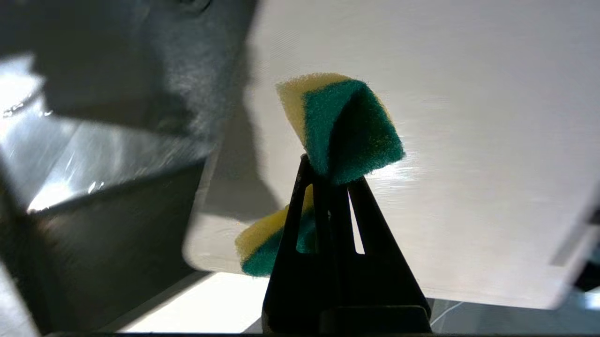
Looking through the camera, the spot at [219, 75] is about 46 centimeters away.
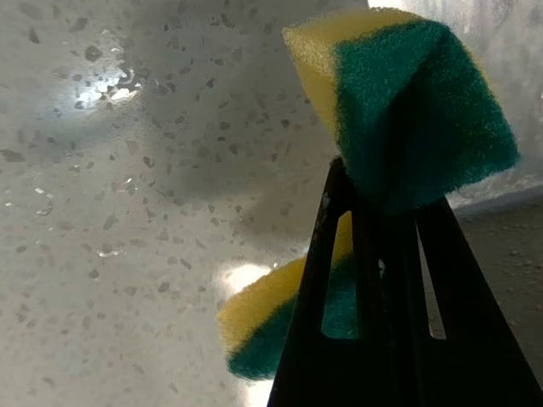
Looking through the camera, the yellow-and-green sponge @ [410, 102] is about 10 centimeters away.
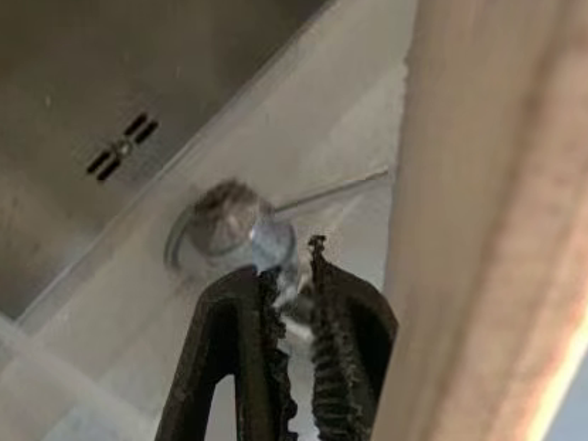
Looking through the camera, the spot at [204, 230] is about 49 centimeters away.
